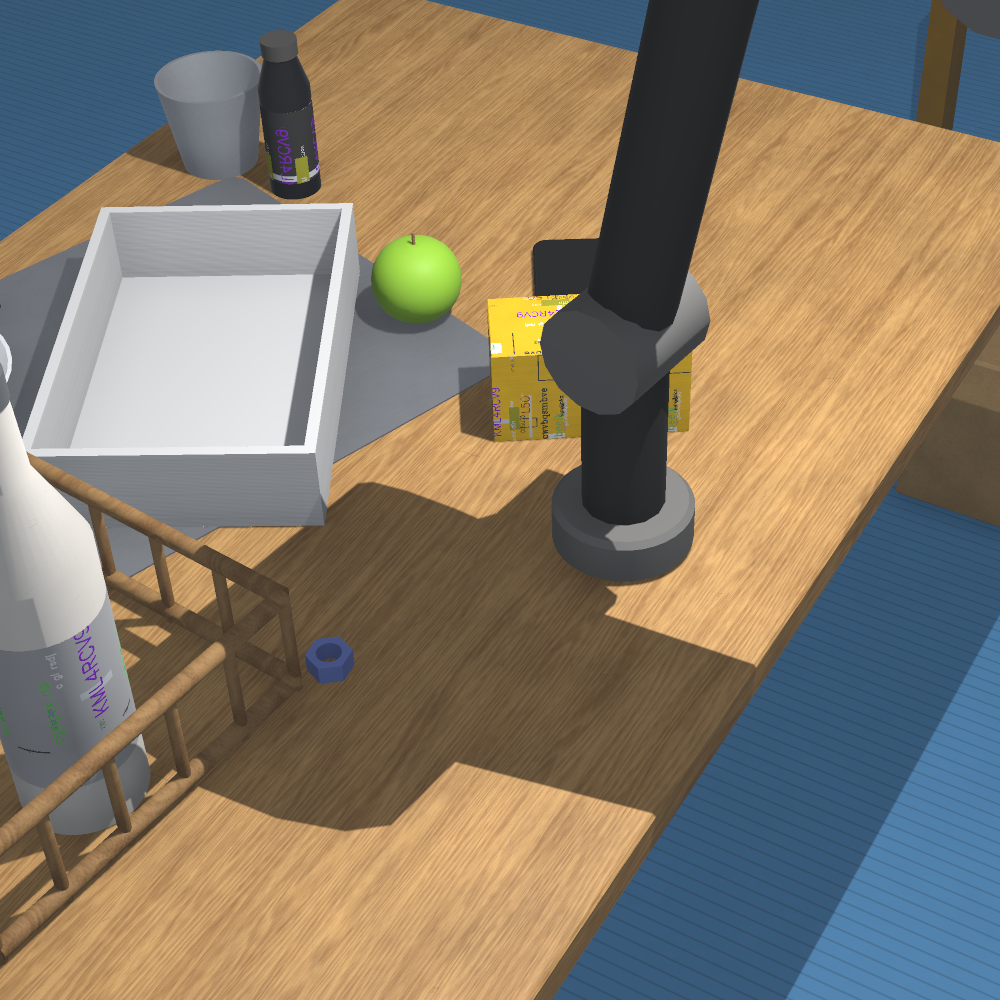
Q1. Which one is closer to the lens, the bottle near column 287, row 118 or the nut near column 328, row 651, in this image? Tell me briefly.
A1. I'd say the nut.

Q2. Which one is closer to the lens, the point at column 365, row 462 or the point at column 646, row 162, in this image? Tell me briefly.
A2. I'd say the point at column 646, row 162.

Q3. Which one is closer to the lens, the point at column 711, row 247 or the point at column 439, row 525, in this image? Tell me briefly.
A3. I'd say the point at column 439, row 525.

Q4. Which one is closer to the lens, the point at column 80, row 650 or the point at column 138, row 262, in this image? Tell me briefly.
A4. I'd say the point at column 80, row 650.

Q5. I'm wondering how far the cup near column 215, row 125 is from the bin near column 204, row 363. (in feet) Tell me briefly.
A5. Roughly 0.9 feet in a straight line.

